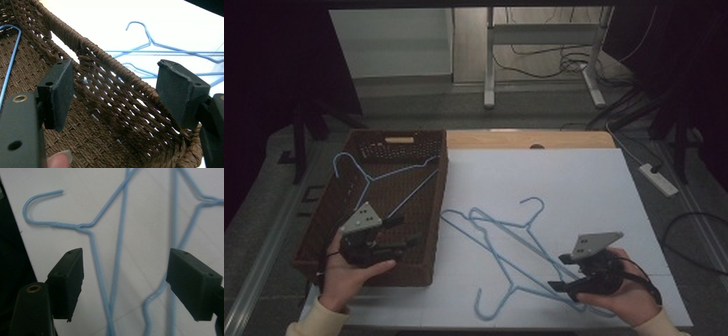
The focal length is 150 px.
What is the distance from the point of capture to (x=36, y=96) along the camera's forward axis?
78 millimetres

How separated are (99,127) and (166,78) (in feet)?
0.481

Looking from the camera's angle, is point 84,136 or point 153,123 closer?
point 153,123

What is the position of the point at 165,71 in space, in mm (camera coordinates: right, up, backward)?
(36, 8, -105)

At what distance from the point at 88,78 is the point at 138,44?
207 millimetres

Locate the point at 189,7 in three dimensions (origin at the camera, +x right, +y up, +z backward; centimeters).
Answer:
(26.1, 25.7, -51.8)

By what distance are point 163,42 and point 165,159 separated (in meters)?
0.305

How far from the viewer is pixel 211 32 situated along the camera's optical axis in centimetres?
43.5

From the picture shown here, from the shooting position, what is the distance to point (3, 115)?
6.1 cm

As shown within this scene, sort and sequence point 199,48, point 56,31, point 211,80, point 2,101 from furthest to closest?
point 199,48, point 211,80, point 2,101, point 56,31

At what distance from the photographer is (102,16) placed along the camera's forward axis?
0.416 metres

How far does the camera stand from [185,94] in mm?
83

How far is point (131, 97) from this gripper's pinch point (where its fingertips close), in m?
0.050

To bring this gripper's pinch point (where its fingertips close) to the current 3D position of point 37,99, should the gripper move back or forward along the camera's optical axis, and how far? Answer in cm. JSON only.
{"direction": "back", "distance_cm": 3.0}

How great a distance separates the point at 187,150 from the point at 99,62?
11.3 centimetres

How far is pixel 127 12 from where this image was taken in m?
0.447

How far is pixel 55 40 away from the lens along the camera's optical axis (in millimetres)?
330

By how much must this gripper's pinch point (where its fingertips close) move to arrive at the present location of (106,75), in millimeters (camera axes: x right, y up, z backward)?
(-7, 5, -61)

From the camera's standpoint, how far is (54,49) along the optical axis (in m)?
0.232

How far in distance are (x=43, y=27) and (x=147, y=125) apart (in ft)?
0.656

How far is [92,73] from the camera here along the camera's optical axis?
0.187m

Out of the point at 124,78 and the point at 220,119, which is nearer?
the point at 220,119

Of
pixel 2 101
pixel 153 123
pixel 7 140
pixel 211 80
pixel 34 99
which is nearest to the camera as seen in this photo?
pixel 7 140

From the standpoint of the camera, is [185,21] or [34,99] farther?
[185,21]

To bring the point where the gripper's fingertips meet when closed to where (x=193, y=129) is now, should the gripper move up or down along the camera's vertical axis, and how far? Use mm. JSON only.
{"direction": "down", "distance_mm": 30}

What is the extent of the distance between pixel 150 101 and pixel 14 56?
0.267 metres

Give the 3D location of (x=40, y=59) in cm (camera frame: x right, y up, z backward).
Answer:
(-13.7, 4.8, -28.7)
